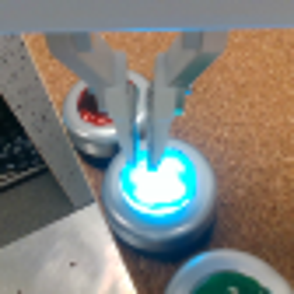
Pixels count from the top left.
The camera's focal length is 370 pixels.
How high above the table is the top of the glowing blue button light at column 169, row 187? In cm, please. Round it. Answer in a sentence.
It reaches 5 cm.
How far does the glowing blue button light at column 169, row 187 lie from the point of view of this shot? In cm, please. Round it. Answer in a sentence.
I'd say 20 cm.
